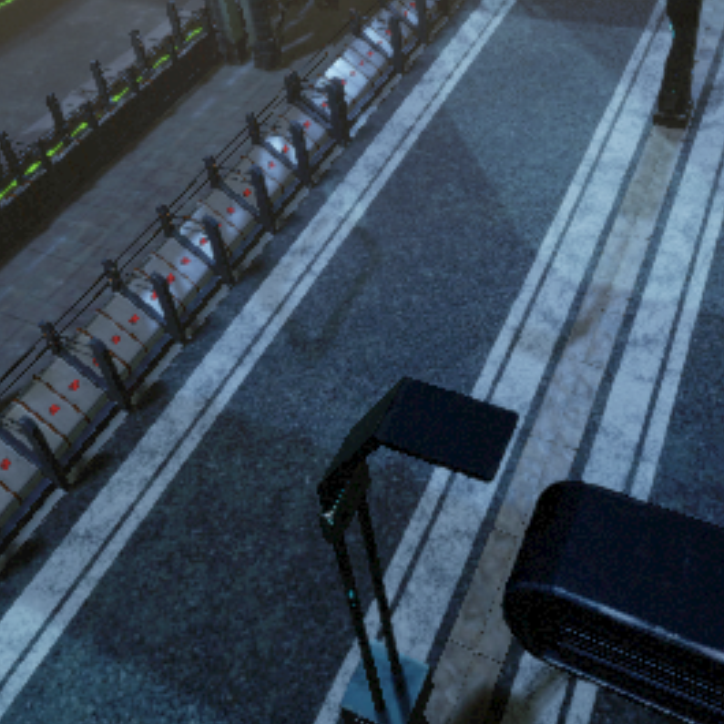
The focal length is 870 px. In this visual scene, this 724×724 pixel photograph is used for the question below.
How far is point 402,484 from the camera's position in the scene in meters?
10.4

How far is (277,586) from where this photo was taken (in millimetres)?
9859

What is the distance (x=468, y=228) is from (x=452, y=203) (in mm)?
642

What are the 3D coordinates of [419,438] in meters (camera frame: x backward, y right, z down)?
(-3.86, 0.24, 0.28)

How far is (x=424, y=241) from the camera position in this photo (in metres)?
13.0

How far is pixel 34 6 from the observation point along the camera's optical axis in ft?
74.5

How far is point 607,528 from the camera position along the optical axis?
4288 millimetres

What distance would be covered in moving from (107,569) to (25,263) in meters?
5.75

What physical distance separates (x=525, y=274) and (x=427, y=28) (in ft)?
22.5

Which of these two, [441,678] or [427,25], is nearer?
[441,678]

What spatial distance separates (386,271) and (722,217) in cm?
491

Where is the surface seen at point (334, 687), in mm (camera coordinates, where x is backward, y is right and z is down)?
(-9159, -274, 2912)

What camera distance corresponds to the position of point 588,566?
419 centimetres

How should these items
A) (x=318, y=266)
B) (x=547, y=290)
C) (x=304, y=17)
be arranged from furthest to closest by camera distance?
(x=304, y=17), (x=318, y=266), (x=547, y=290)

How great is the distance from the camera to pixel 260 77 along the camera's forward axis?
655 inches

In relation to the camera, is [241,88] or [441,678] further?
[241,88]

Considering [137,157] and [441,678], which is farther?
[137,157]

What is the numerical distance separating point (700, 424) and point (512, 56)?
8.67 meters

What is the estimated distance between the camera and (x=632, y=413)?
10.7 m

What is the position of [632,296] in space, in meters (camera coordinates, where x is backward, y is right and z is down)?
(-11.84, 3.60, -0.97)

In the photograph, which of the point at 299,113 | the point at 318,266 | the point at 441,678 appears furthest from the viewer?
the point at 299,113

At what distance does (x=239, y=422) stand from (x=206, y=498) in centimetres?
106

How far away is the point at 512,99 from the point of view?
49.6 ft
